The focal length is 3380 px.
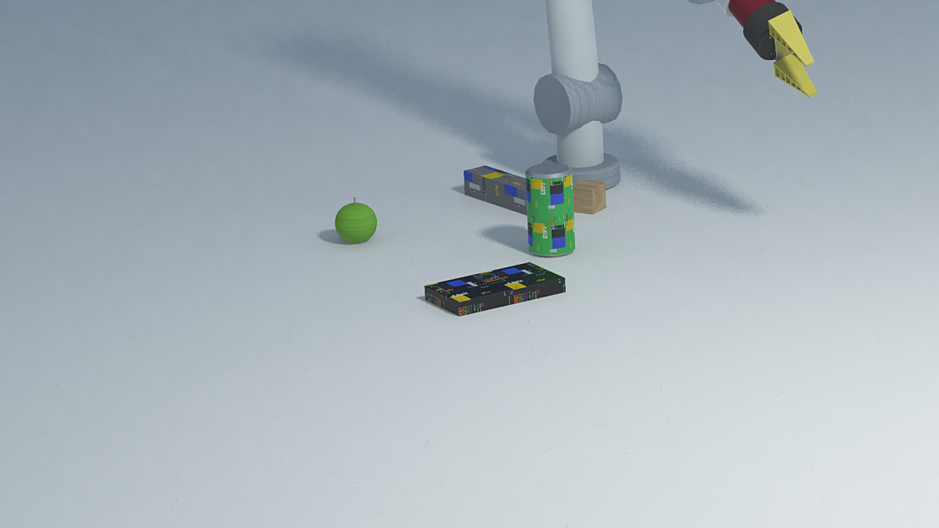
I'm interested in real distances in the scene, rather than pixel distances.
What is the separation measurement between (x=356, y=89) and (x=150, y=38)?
1.924 feet

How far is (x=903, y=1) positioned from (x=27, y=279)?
6.661 ft

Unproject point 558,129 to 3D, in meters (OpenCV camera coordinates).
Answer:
(0.133, -0.200, 5.031)

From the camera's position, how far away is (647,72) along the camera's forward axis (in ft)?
18.80

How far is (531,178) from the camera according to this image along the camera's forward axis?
4719 millimetres

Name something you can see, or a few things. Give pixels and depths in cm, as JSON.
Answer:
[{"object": "box", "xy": [497, 188], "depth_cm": 499.6}]

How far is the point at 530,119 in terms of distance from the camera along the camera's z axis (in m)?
5.47

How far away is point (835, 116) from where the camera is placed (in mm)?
5400

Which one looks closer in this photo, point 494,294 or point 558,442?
point 558,442

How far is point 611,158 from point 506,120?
410 mm

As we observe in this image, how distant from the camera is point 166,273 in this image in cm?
476.2

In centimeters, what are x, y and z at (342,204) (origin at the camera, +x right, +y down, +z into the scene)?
(-18.9, -8.8, 504.8)

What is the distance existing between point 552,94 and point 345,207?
0.39 meters

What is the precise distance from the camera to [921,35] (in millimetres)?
5886

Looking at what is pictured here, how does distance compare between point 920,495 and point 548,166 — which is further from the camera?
point 548,166

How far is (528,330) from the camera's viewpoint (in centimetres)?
444.5

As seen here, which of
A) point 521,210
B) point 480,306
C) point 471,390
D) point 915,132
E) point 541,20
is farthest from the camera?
point 541,20

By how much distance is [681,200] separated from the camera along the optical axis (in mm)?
4987
